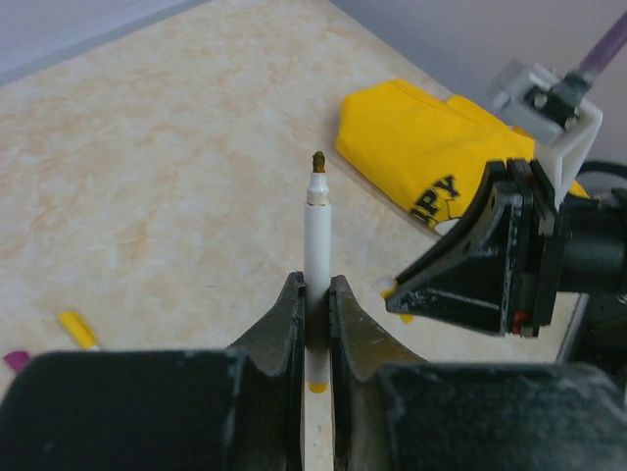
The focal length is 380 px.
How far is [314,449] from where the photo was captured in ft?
1.146

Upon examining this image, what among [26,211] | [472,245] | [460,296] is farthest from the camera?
[26,211]

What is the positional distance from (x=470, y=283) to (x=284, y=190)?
0.281m

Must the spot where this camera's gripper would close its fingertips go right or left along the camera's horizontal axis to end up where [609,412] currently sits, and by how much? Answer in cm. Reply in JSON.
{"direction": "right", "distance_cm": 2.3}

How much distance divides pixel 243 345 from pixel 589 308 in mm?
570

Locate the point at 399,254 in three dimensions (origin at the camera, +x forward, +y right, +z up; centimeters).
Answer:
(47.1, 9.9, -2.3)

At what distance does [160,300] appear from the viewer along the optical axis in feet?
1.225

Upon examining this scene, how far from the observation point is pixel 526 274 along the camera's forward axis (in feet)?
0.721

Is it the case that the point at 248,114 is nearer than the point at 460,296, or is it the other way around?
the point at 460,296

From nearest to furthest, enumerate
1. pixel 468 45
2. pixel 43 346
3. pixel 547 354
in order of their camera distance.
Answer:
pixel 43 346, pixel 547 354, pixel 468 45

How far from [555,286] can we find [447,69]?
1.832 feet

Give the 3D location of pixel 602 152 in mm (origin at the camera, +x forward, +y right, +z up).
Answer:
(613, 461, 135)

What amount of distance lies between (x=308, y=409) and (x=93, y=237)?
27.3cm

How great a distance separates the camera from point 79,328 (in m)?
0.336

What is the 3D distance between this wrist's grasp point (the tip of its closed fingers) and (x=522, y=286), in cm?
14.1

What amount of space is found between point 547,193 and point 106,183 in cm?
41.4

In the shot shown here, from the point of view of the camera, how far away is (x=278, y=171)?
0.482 m

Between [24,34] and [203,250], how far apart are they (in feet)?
1.151

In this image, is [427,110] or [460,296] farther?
[427,110]

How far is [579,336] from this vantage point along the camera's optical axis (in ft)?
1.568

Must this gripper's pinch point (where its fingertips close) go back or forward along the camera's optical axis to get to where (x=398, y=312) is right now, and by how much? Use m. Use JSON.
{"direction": "forward", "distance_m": 0.131}

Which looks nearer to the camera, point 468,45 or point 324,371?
point 324,371

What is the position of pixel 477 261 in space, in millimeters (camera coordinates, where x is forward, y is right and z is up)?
(230, 96, -15)

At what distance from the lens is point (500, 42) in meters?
0.600

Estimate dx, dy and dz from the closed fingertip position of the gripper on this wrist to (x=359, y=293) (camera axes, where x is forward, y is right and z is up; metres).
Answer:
(0.284, 0.045, -0.046)

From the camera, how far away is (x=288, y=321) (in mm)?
98

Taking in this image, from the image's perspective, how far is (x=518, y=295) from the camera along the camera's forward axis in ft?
0.749
